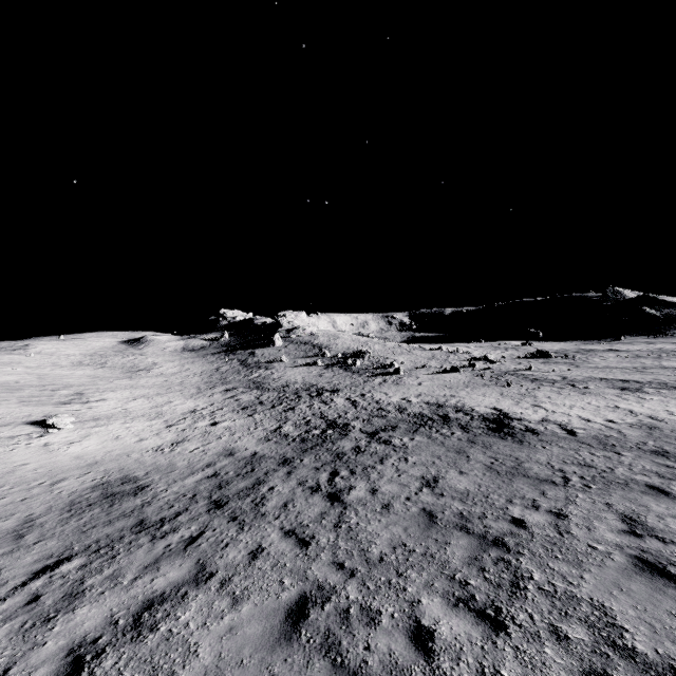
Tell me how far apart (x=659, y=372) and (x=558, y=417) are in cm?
2682

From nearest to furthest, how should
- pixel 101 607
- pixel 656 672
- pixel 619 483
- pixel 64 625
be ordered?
1. pixel 656 672
2. pixel 64 625
3. pixel 101 607
4. pixel 619 483

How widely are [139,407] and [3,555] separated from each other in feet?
81.0

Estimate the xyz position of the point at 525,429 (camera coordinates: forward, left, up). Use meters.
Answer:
(16.50, -9.15, -4.46)

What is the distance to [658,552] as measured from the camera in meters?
5.98

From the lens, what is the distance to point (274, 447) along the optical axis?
17.8 metres

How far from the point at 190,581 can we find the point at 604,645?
6.65 m

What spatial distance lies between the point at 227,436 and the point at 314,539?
14.5m

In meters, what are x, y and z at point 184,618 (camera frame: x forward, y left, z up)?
(5.46, 2.48, -4.53)

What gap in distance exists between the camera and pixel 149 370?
6188 centimetres

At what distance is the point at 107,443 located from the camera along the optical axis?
64.5ft

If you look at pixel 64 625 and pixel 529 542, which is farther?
pixel 529 542

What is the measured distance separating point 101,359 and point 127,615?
76.2 m

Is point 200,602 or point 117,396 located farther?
point 117,396

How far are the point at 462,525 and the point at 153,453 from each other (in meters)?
16.3

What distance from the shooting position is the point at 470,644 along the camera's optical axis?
4.38 meters

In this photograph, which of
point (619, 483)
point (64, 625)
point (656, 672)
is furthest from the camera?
point (619, 483)

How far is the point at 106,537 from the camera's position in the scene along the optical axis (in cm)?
895

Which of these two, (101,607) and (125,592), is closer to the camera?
(101,607)

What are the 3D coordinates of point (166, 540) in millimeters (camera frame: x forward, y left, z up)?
(8445, 4289, -5054)

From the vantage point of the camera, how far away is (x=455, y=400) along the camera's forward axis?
88.0 ft

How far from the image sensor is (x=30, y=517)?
10688 mm

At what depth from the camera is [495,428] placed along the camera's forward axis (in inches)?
680
